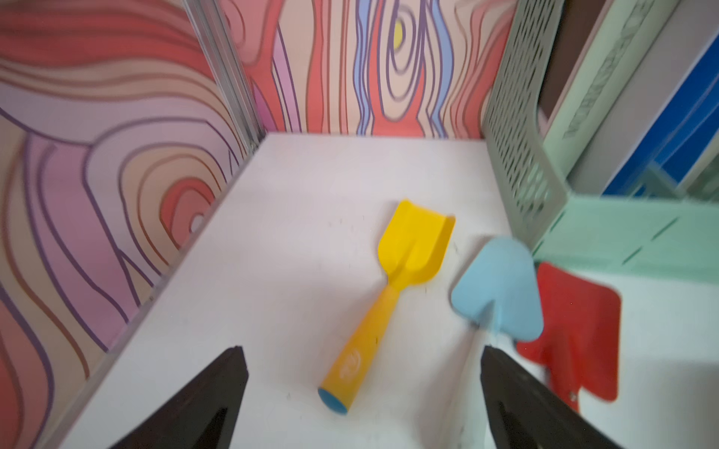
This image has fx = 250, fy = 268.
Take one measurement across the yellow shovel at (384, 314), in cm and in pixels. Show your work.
Actual span ≈ 19.5 cm
Edge pixels: (345, 412), (428, 209)
Apparent span = √((428 - 345)² + (412 - 209)²) = 219 px
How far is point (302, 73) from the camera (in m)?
0.41
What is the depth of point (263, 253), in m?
0.29
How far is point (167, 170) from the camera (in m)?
0.32
